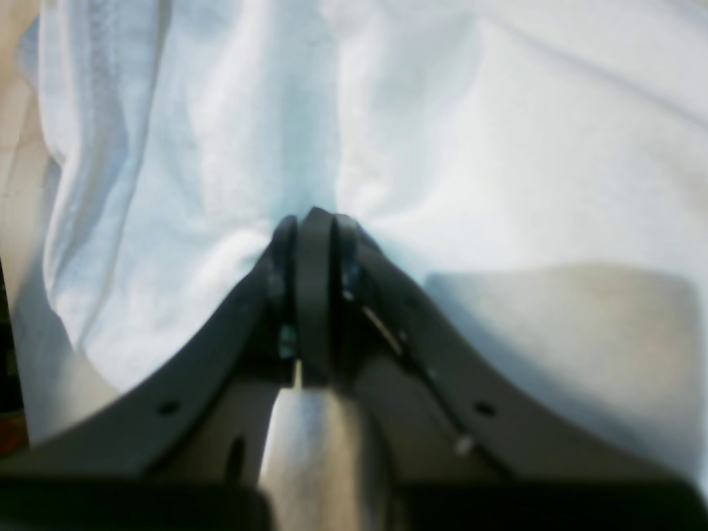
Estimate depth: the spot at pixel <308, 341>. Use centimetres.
Close to 9.4 centimetres.

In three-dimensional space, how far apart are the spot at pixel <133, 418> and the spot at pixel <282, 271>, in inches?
About 1.8 inches apart.

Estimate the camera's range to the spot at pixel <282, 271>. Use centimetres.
The spot at pixel <282, 271> sits about 9.5 centimetres away.

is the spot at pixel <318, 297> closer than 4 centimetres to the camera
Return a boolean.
false

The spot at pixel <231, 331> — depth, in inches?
I'd say 3.0 inches.

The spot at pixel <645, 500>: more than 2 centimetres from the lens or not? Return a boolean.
true

